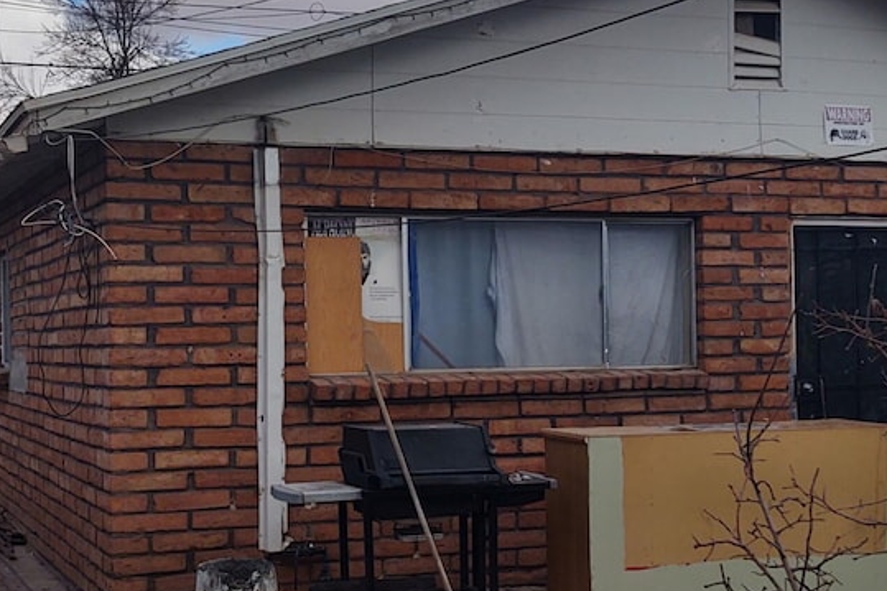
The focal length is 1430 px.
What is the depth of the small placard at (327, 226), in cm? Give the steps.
Opposite edges: (305, 226), (356, 226)
Real span ≈ 31.5 cm
Apparent span = 356 − 305 = 51 px
Distance = focal length × real span ÷ apparent span = 1430 × 31.5 ÷ 51 = 883.2 cm
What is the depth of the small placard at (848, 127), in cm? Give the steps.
Opposite edges: (823, 127), (873, 127)
Real span ≈ 34.3 cm
Apparent span = 873 − 823 = 50 px
Distance = focal length × real span ÷ apparent span = 1430 × 34.3 ÷ 50 = 981.0 cm
